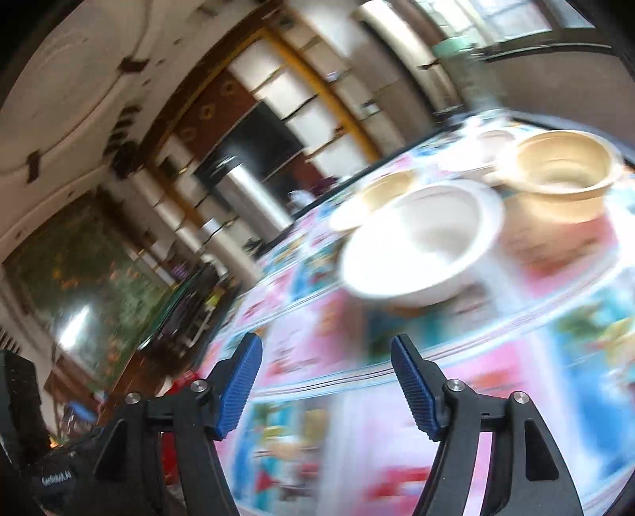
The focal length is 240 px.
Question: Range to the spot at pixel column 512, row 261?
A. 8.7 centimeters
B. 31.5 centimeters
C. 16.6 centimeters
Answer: C.

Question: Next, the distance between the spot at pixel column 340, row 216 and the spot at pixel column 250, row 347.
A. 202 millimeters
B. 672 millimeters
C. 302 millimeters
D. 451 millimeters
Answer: C.

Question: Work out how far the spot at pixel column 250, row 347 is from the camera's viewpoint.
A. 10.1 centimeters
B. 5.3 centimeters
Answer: A.

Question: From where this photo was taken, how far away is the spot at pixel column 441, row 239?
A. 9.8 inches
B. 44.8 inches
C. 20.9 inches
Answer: A.

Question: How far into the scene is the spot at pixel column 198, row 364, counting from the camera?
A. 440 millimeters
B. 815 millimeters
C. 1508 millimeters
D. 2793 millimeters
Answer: A.

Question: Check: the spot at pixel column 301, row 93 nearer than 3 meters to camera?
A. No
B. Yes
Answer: B.

